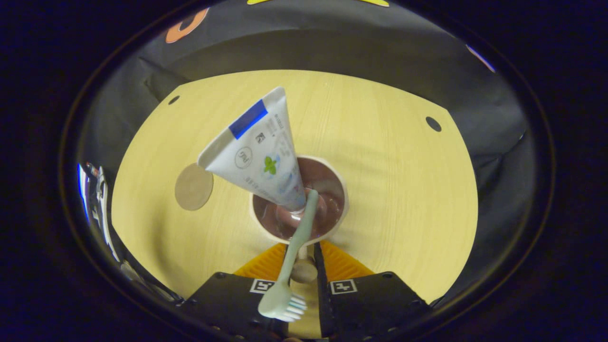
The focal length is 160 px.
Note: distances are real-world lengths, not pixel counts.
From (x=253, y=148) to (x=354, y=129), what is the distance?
9.38 inches

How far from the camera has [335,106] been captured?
11.12 inches

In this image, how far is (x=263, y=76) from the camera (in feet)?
1.12

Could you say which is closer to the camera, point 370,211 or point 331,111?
point 370,211

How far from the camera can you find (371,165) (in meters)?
0.23

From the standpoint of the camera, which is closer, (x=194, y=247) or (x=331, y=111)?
(x=194, y=247)

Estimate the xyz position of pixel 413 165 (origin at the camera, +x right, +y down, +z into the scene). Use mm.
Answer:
(200, -23, 231)

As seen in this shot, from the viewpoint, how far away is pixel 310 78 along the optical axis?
1.081 feet

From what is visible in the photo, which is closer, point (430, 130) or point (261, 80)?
point (430, 130)

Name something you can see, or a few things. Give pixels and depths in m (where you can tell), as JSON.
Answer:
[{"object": "toothpaste", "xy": [259, 152]}, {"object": "cup", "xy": [332, 190]}, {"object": "wooden table", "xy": [408, 190], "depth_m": 0.213}, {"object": "toothbrush", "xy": [297, 237]}, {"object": "round brown coaster", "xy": [194, 186], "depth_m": 0.217}]

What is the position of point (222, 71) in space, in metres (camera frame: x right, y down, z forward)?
(-0.294, -0.418, 0.355)

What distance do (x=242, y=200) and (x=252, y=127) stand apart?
0.18 m

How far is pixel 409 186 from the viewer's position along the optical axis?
21.6 centimetres

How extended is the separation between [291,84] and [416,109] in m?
0.34

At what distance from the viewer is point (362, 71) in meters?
0.31

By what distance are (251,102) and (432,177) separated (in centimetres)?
42.0

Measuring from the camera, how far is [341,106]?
0.931 ft

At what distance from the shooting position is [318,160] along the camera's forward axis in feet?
0.40
